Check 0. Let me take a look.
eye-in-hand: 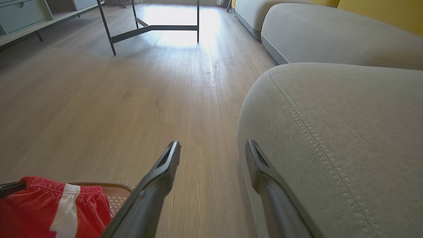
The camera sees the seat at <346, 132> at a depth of 19.0 cm.
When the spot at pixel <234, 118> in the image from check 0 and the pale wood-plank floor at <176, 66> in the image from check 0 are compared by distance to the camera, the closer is the spot at pixel <234, 118> in the image from check 0.
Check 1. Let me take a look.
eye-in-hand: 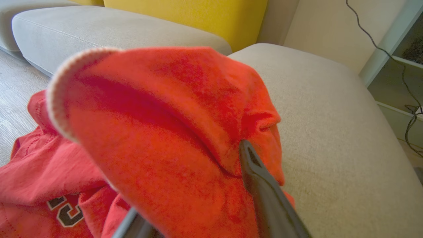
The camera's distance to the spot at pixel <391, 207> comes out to 15.0 cm.
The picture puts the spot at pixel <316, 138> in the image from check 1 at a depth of 21.7 cm.
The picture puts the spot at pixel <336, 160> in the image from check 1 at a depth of 19.1 cm.
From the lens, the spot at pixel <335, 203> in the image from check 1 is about 14.5 cm away.
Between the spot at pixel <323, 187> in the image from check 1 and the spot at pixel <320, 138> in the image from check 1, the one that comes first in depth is the spot at pixel <323, 187> in the image from check 1.
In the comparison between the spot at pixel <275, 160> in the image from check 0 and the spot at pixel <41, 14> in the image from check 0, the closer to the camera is the spot at pixel <275, 160> in the image from check 0.
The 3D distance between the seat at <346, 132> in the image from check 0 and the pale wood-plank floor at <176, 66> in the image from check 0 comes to 103.9 cm.
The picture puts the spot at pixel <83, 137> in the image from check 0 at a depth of 61.6 cm.
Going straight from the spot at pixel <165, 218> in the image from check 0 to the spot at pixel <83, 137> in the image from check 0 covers 45.5 cm.
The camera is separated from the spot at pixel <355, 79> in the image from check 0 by 27.2 cm.
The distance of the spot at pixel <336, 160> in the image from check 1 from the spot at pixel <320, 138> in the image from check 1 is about 3.5 cm.
